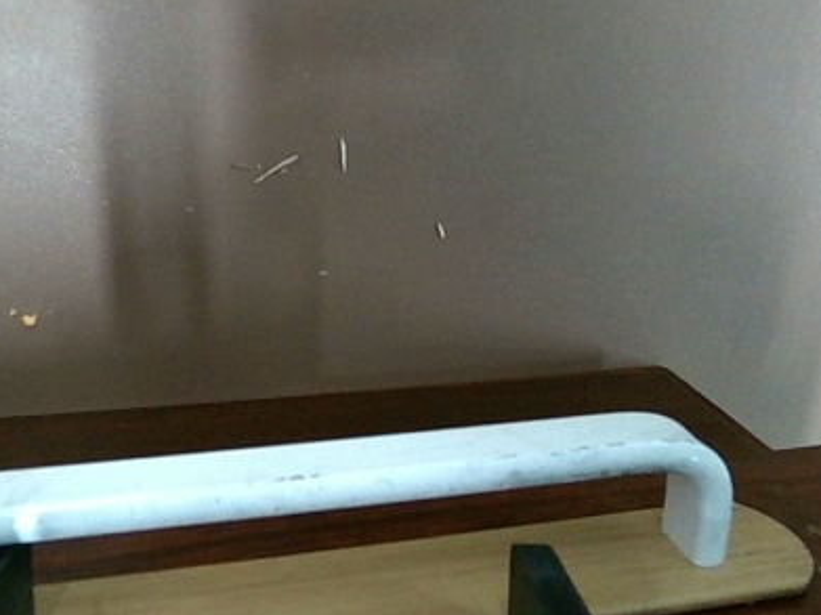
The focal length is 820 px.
Input: What's the straight-line gap from fingertip to the handle?
Output: 31mm
